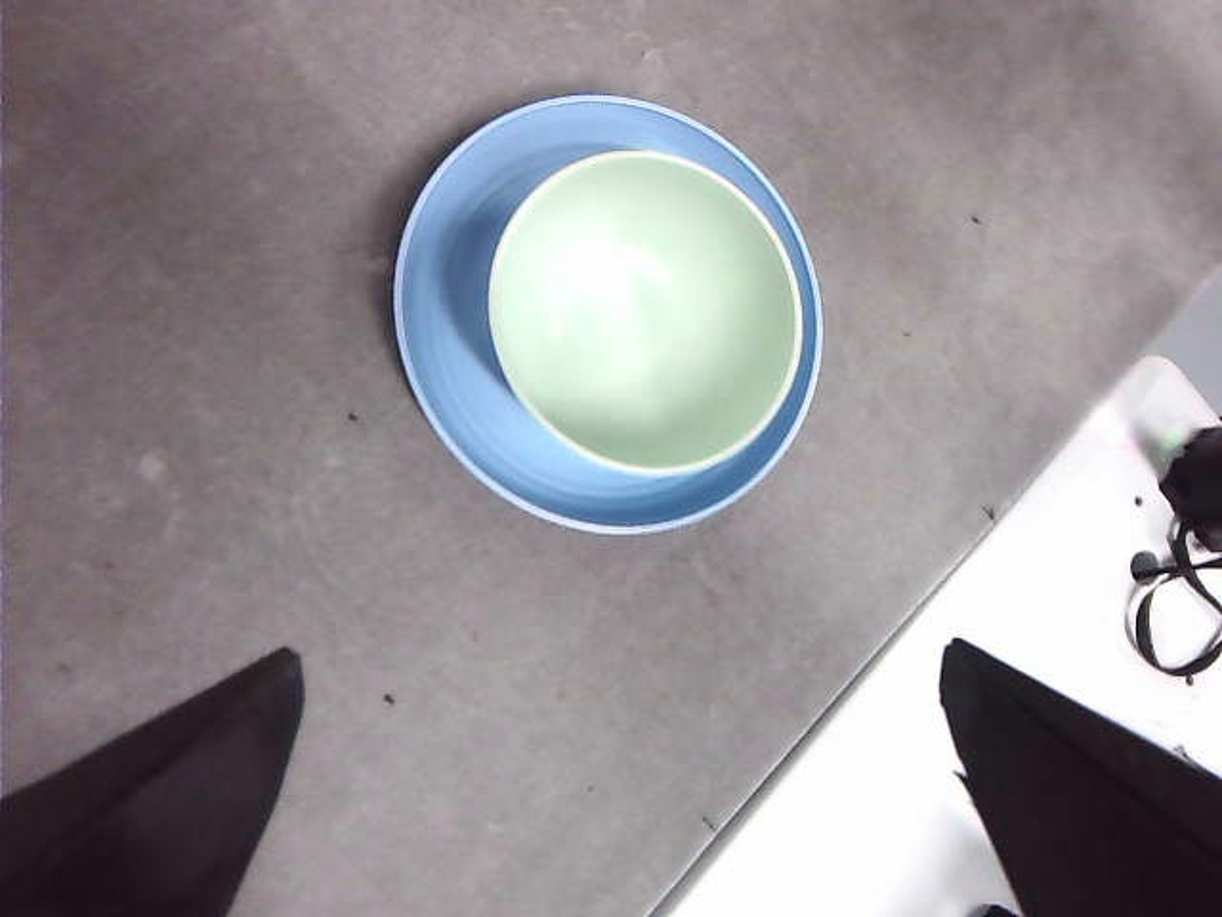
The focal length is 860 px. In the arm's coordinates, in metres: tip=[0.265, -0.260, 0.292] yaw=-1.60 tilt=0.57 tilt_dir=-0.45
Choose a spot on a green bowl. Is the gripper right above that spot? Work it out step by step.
Green bowl: at (646, 304)
Where the gripper would land: (473, 620)
Gap right in the picture ≈ 0.079 m
Gap up in the picture ≈ 0.148 m
Picture right, in the arm's axes = (cos(yaw), sin(yaw)) = (cos(-1.60), sin(-1.60)) = (-0.029, -1.000)
Picture up, in the arm's axes = (-sin(yaw), cos(yaw)) = (1.000, -0.029)
Move = gap right × picture right + gap up × picture up = 0.079 × (-0.029, -1.000) + 0.148 × (1.000, -0.029) = (0.146, -0.083) m
New position = tip + move = (0.265, -0.260) + (0.146, -0.083) = (0.411, -0.343) m
Length of the move = √(0.146² + (-0.083)²) = 0.168 m
Lined up (within 0.02 m)? 0.168 ≥ 0.02, so no
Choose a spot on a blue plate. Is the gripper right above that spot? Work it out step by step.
Blue plate: at (482, 182)
Where the gripper would land: (473, 620)
Gap right in the picture ≈ -0.002 m
Gap up in the picture ≈ 0.196 m
Picture right, in the arm's axes = (cos(yaw), sin(yaw)) = (cos(-1.60), sin(-1.60)) = (-0.029, -1.000)
Picture up, in the arm's axes = (-sin(yaw), cos(yaw)) = (1.000, -0.029)
Move = gap right × picture right + gap up × picture up = -0.002 × (-0.029, -1.000) + 0.196 × (1.000, -0.029) = (0.196, -0.004) m
New position = tip + move = (0.265, -0.260) + (0.196, -0.004) = (0.461, -0.264) m
Length of the move = √(0.196² + (-0.004)²) = 0.196 m
Lined up (within 0.02 m)? 0.196 ≥ 0.02, so no
